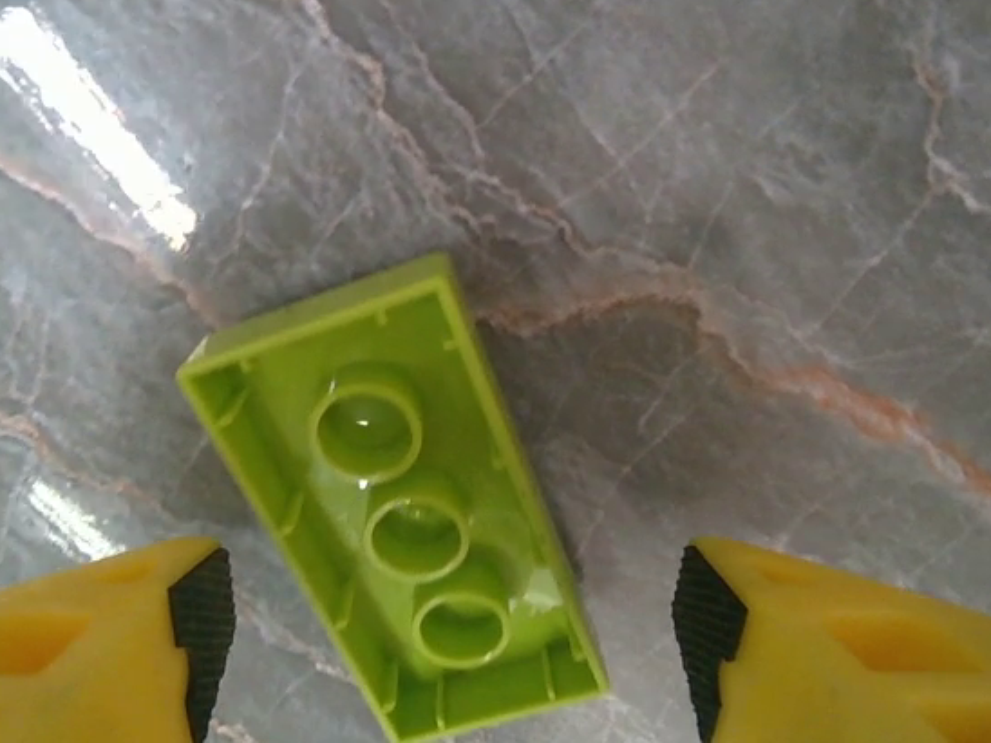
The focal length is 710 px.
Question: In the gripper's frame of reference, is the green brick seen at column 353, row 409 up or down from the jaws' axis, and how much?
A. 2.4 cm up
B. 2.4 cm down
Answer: A

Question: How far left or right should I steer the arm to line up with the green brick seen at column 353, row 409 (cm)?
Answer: 1.2 cm to the left.

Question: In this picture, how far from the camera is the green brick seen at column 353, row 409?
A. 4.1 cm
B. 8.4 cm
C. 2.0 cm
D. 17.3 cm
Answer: B

